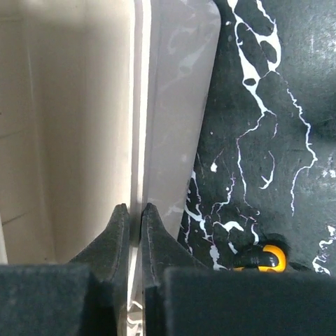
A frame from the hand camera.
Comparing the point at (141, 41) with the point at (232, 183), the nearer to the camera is the point at (141, 41).
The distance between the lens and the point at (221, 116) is 8.3 in.
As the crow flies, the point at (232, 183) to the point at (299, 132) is 2.3 in.
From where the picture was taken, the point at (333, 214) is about 7.6 in away.
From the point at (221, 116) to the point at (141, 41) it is 4.2 in.
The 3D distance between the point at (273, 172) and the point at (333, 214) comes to 1.7 in.
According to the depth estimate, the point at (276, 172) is 8.0 in from the camera.
